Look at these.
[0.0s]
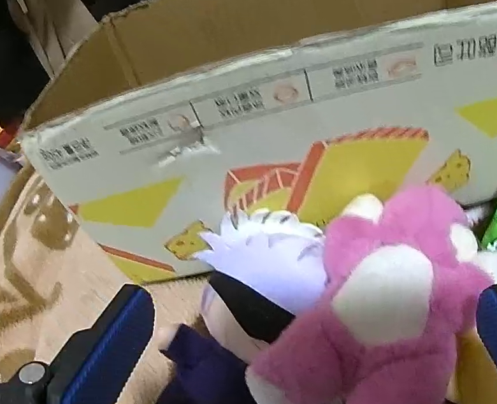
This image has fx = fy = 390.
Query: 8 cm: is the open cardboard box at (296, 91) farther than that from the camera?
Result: Yes.
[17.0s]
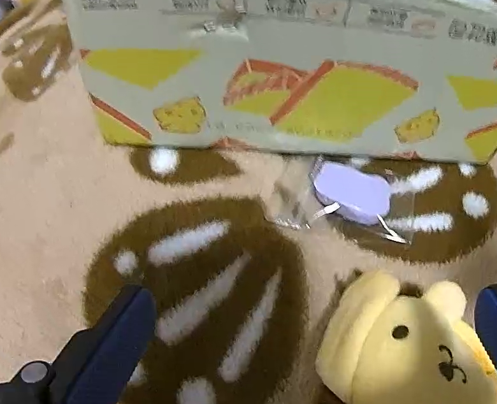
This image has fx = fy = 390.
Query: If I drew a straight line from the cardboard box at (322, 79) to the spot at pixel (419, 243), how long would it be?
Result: I get 10.3 cm.
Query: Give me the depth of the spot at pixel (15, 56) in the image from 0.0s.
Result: The camera is 80.6 cm from the spot at pixel (15, 56) in the image from 0.0s.
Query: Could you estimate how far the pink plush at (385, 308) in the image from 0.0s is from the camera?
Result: It's roughly 12.1 cm from the lens.
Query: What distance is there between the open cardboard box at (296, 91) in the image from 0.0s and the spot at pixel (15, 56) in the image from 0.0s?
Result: About 96.0 cm.
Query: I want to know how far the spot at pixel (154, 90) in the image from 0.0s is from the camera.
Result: Its depth is about 13.0 cm.
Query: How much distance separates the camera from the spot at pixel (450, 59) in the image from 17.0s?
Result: It's about 15.5 cm away.
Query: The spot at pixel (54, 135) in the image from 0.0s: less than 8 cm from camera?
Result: No.
